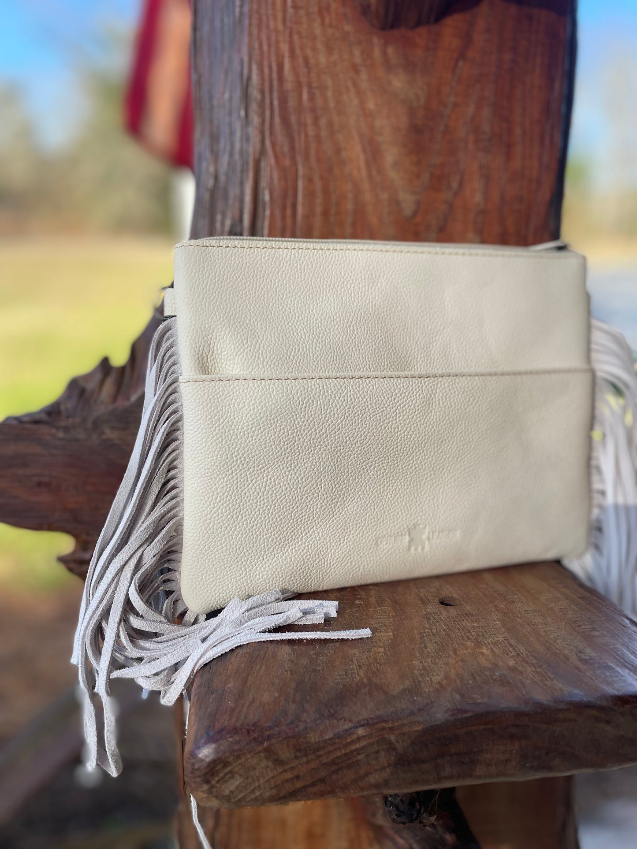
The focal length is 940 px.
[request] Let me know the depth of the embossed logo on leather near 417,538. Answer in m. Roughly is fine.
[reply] 0.56 m
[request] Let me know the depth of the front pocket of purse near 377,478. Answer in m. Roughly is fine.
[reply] 0.55 m
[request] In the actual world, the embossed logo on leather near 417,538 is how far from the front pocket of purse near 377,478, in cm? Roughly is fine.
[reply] 5 cm
